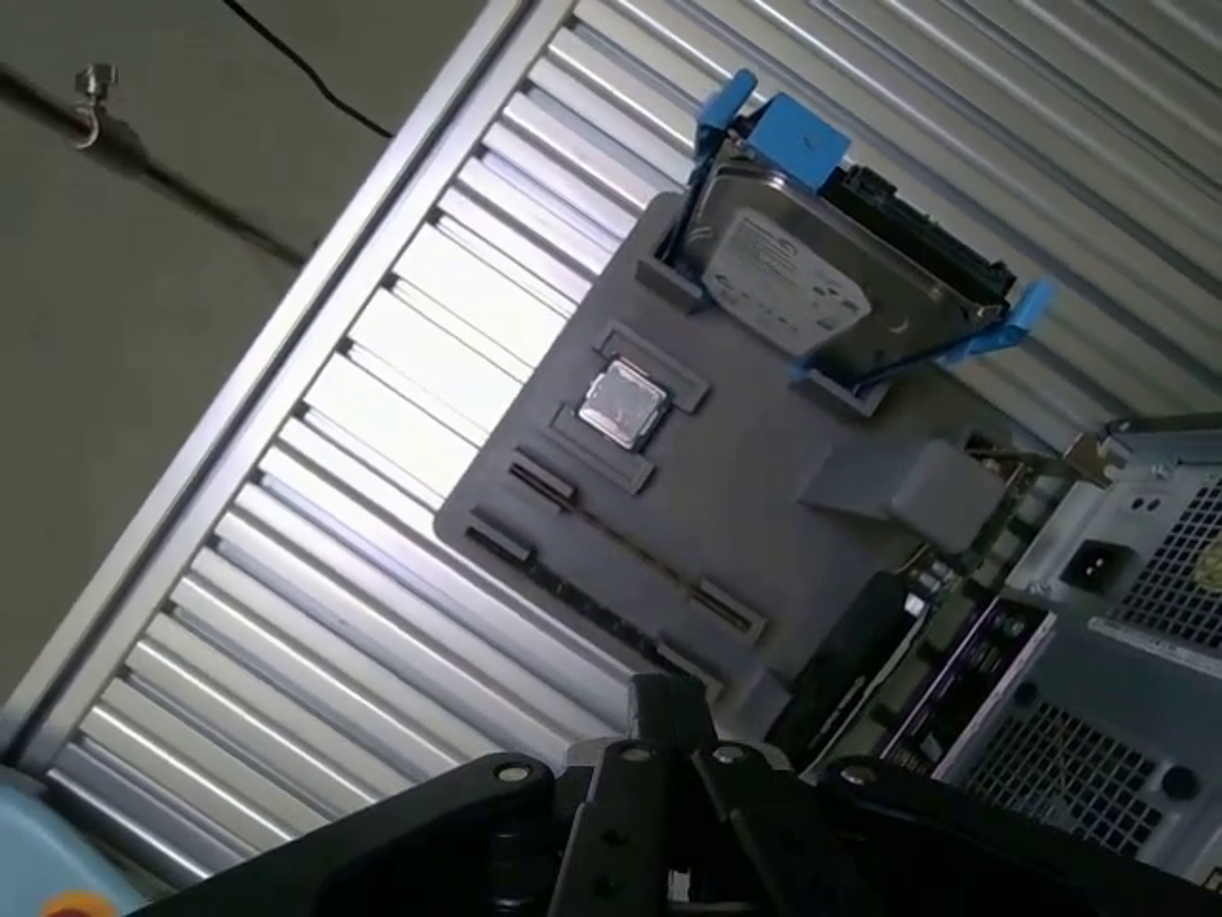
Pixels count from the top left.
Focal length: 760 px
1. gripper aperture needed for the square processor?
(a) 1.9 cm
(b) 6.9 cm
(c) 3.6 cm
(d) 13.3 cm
c
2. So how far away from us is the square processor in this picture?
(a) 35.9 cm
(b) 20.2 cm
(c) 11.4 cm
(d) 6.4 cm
a
